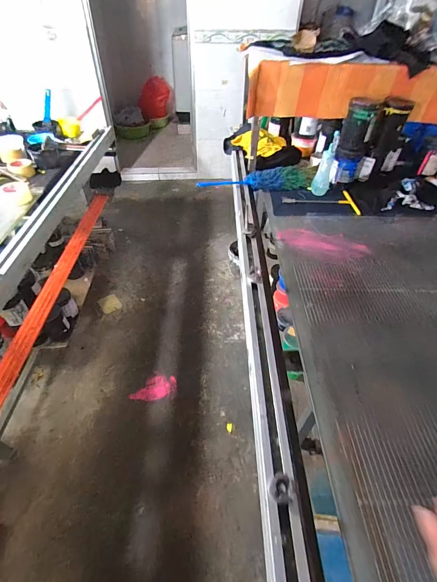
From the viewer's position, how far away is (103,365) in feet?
4.77

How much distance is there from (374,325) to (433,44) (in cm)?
113.5

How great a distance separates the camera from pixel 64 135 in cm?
142.4

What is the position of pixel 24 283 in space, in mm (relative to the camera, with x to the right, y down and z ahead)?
(-781, -29, 1197)

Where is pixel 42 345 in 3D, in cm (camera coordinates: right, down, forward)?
(-77.1, 23.7, 130.5)

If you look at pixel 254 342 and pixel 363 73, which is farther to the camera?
pixel 363 73

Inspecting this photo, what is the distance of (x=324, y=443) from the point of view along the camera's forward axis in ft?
1.78

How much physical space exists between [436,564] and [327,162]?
1.11m

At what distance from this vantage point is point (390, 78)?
1.07 m

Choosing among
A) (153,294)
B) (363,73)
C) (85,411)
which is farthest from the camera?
(153,294)

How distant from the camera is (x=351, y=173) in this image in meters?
1.15

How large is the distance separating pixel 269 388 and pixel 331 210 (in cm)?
79.4

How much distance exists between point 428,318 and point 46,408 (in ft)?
4.71

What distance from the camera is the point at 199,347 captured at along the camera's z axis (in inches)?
60.56

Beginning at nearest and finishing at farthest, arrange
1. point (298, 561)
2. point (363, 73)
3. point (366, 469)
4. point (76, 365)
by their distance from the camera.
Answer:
point (298, 561)
point (366, 469)
point (363, 73)
point (76, 365)

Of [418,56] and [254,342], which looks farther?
[418,56]

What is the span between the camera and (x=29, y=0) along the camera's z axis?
1.76 meters

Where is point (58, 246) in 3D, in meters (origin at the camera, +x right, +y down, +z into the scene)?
(-0.809, -0.223, 1.508)

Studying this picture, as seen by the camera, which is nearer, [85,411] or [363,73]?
[363,73]

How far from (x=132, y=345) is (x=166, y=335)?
0.18 m

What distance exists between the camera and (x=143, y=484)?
3.660ft

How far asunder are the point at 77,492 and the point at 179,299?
0.99 meters

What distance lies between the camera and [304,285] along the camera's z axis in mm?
828
